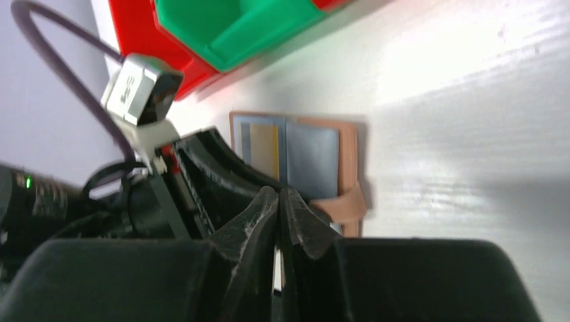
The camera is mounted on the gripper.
Let me know the depth of the spot at pixel (497, 19). Use inches. Reply in plain English.
Answer: The picture puts the spot at pixel (497, 19) at a depth of 5.4 inches.
Of the spot at pixel (538, 251) and the spot at pixel (178, 188), which has the smaller depth? Reply in plain English.
Answer: Weighing the spot at pixel (538, 251) against the spot at pixel (178, 188) for camera distance, the nearer is the spot at pixel (538, 251).
How far would I have to move to get from the spot at pixel (497, 19) to the spot at pixel (124, 223) in a straight line, in inches? Reply in plain English.
Answer: Measured in 3D, the distance from the spot at pixel (497, 19) to the spot at pixel (124, 223) is 9.8 inches.
For my depth test, please say which of the spot at pixel (392, 188) and the spot at pixel (320, 192) is the farther object. Reply in plain English.
Answer: Between the spot at pixel (392, 188) and the spot at pixel (320, 192), the more distant from the lens is the spot at pixel (320, 192).
Camera distance of the spot at pixel (124, 223), in inches? Reply in plain English.
Answer: The distance from the camera to the spot at pixel (124, 223) comes out to 8.0 inches.
What's the spatial distance between the spot at pixel (392, 188) and the spot at pixel (320, 192), in inches? Reply in plain English.
Answer: distance from the spot at pixel (392, 188) to the spot at pixel (320, 192) is roughly 2.3 inches
distance from the spot at pixel (37, 135) to the spot at pixel (178, 188), in inches? Reply in plain English.
Answer: Taking depth into account, the spot at pixel (37, 135) and the spot at pixel (178, 188) are 24.1 inches apart.
Tell me how far into the scene the spot at pixel (37, 135) sits, measured from the camera. Use inches. Reply in plain English.
Answer: In camera coordinates, the spot at pixel (37, 135) has a depth of 23.7 inches.
